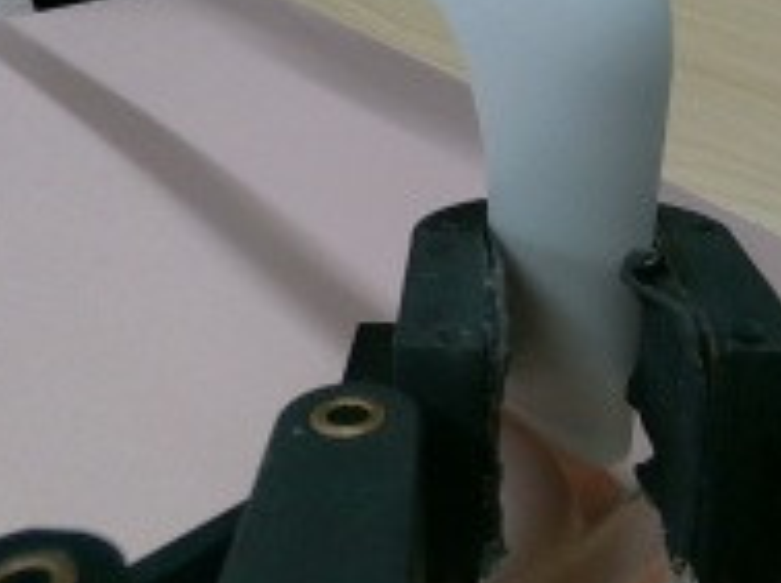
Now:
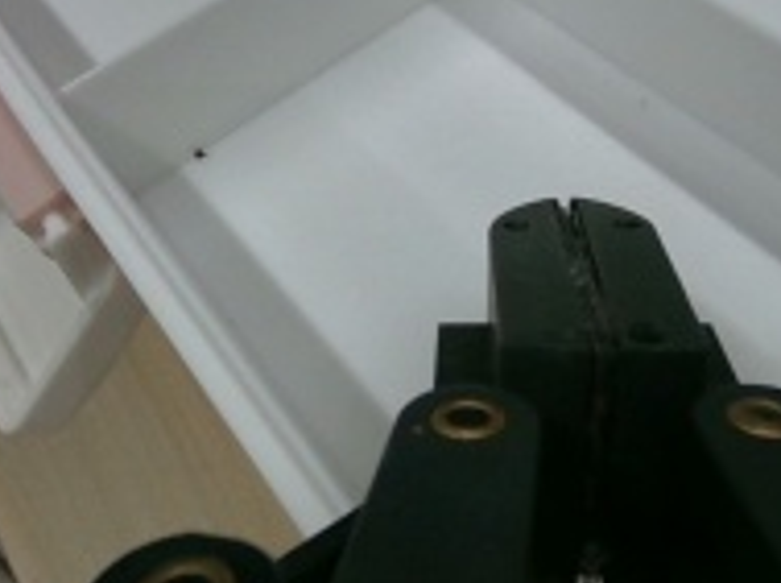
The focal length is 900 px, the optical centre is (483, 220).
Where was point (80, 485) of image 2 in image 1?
out of view
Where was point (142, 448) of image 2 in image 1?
out of view
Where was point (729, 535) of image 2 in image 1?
on the gripper
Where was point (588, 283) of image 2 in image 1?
on the gripper
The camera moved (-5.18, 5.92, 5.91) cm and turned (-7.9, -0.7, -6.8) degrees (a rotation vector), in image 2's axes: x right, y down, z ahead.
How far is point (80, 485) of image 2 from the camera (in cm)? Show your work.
Same point in image 1: out of view, so can't triangulate
Estimated depth ≈ 23.1 cm
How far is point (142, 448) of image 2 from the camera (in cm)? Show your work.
Same point in image 1: out of view, so can't triangulate
Estimated depth ≈ 23.5 cm
